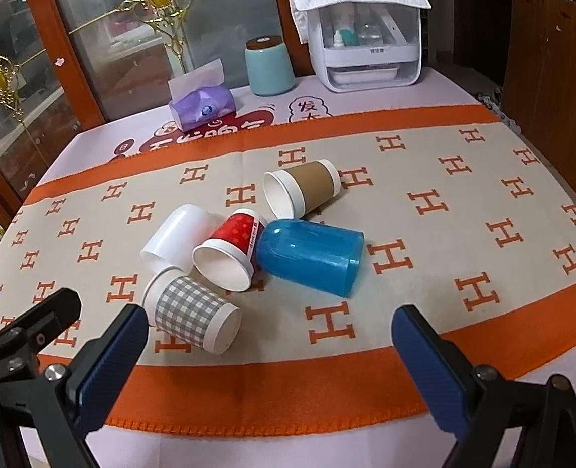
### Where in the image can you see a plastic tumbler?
(312, 255)

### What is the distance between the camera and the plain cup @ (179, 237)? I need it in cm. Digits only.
35.0

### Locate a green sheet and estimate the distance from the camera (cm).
can't see any green sheet

